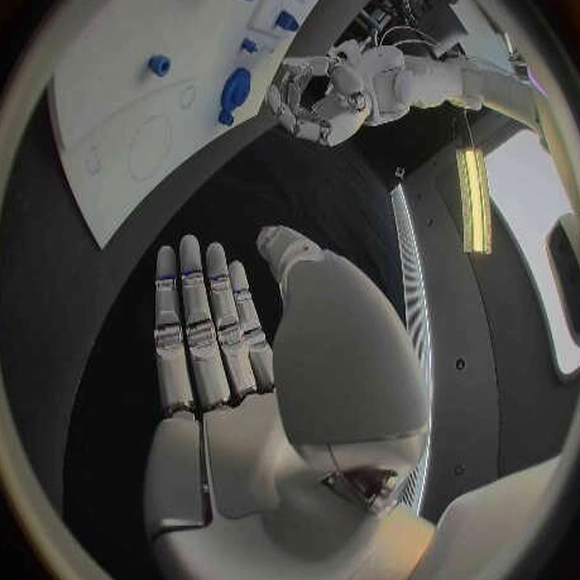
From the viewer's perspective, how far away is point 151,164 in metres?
0.14

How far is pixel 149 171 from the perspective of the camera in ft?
0.47

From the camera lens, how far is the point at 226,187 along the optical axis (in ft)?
1.20

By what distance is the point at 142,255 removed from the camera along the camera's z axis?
8.95 inches

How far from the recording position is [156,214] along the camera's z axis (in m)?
0.22

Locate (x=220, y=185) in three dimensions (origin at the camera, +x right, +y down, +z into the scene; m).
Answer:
(-0.164, -0.198, 0.354)

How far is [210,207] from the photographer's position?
33.0 centimetres

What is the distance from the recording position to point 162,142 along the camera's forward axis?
13.5 centimetres

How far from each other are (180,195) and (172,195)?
0.080 feet

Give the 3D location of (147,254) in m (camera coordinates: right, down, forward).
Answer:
(-0.251, -0.050, 0.235)

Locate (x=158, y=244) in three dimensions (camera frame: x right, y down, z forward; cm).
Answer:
(-23.6, -6.6, 24.9)

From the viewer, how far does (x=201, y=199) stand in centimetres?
31.8

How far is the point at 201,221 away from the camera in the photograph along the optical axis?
31.2cm
